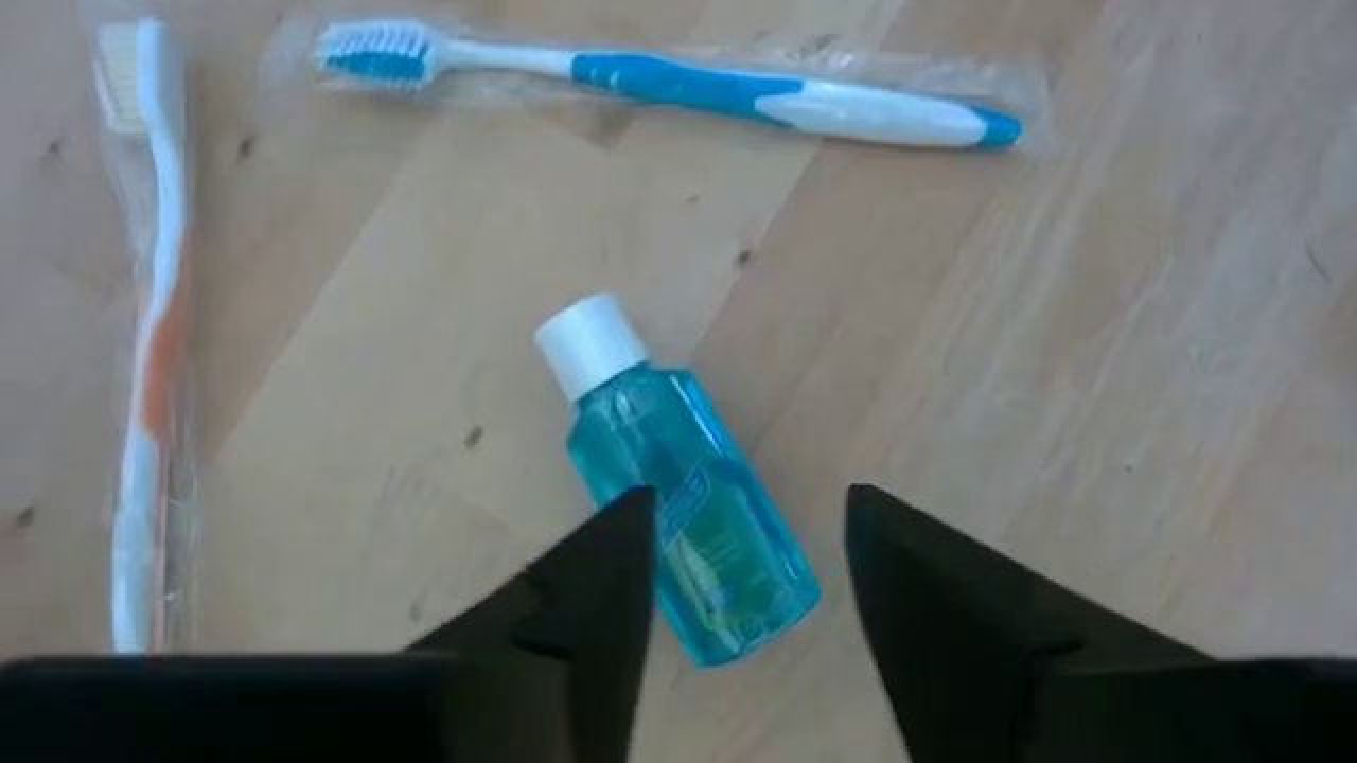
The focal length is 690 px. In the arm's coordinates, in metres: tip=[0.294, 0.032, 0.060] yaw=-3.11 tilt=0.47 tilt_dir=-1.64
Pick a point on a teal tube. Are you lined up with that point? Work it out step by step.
Teal tube: at (679, 509)
Where the gripper would land: (720, 496)
Offset right in the picture ≈ -0.009 m
Offset up in the picture ≈ -0.004 m
Picture right, in the arm's axes = (cos(yaw), sin(yaw)) = (cos(-3.11), sin(-3.11)) = (-1.000, -0.032)
Picture up, in the arm's axes = (-sin(yaw), cos(yaw)) = (0.032, -1.000)
Move = offset right × picture right + offset up × picture up = -0.009 × (-1.000, -0.032) + (-0.004) × (0.032, -1.000) = (0.009, 0.004) m
New position = tip + move = (0.294, 0.032) + (0.009, 0.004) = (0.303, 0.036) m
Length of the move = √(0.009² + 0.004²) = 0.010 m
Lined up (within 0.02 m)? 0.010 < 0.02, so yes
